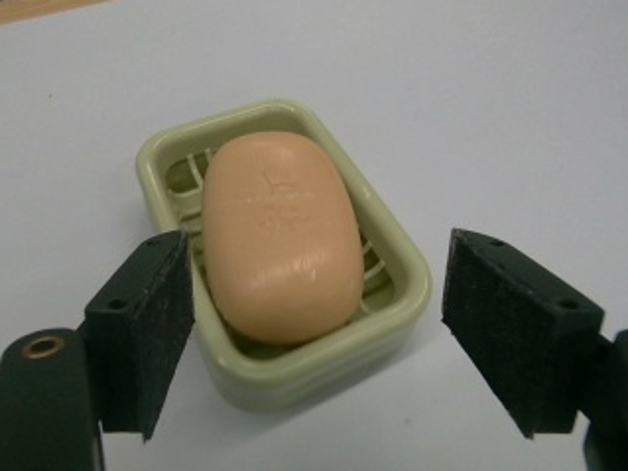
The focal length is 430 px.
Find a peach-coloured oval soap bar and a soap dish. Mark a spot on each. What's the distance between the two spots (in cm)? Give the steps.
Peach-coloured oval soap bar: pixel (284, 261), depth ≈ 14.1 cm
Soap dish: pixel (266, 377), depth ≈ 13.2 cm
Gap in the image plane ≈ 3.6 cm
Depth gap = 14.1 - 13.2 = 0.9 cm
Distance = √(gap in the image plane² + depth gap²) = √(3.6² + 0.9²) = 3.7 cm
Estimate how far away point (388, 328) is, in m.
0.144
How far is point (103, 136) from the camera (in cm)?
23.4
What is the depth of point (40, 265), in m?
0.189
